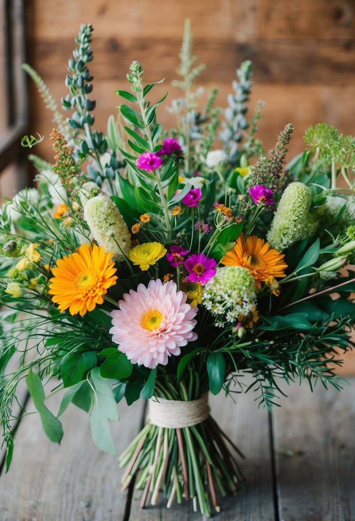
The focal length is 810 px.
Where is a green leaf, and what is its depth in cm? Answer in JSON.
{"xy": [102, 413], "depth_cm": 88.4}
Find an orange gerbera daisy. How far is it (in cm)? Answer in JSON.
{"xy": [82, 279], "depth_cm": 83.8}
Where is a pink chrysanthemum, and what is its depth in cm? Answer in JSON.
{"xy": [153, 323], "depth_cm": 85.6}
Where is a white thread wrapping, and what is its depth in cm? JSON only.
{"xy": [178, 412], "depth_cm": 99.6}
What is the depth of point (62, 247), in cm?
93.1
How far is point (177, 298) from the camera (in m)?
0.848
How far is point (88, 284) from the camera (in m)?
0.828
